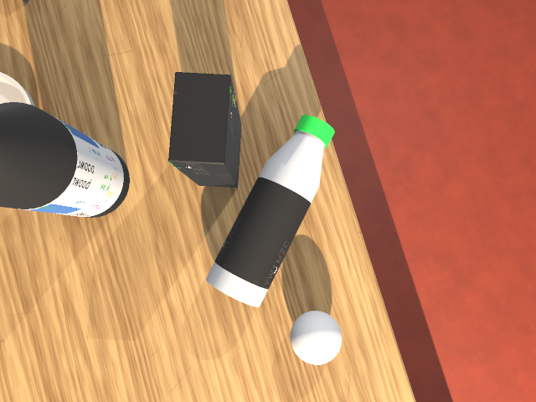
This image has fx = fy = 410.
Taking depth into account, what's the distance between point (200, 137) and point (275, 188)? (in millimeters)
81
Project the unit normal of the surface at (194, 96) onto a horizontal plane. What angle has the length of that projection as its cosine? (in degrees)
90
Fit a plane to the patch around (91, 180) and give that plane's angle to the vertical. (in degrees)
0
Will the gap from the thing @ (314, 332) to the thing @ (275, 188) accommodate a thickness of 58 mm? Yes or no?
No
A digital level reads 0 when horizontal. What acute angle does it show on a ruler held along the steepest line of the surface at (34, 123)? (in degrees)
61
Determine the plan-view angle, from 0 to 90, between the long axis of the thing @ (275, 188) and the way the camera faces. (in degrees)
25
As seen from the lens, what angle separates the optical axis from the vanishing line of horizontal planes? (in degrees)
85
